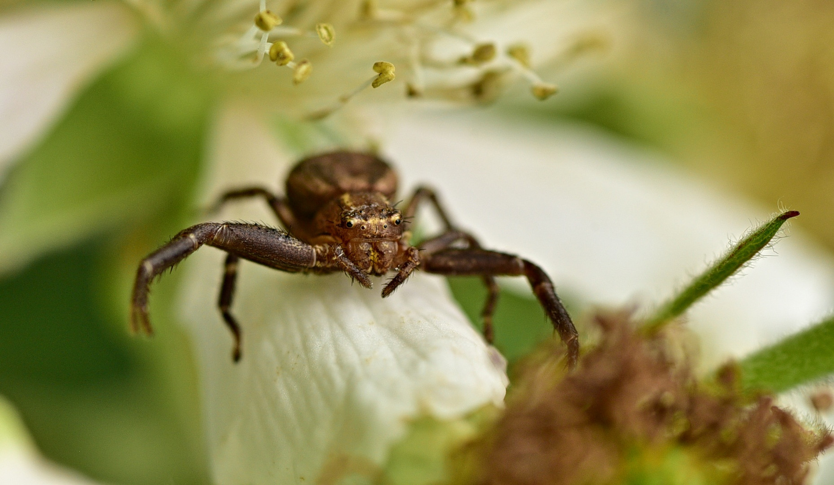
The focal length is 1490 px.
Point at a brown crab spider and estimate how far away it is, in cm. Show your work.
Location: (348, 242)
Edges: (144, 258), (548, 278)
Apparent size = √((548 - 144)² + (278 - 258)²) = 404 px
Real size ≈ 1.1 cm
Depth = focal length × real size / apparent size = 1490 × 1.1 / 404 = 4.1 cm
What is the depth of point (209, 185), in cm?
5.0
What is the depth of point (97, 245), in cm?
5.6
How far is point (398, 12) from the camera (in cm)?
4.9
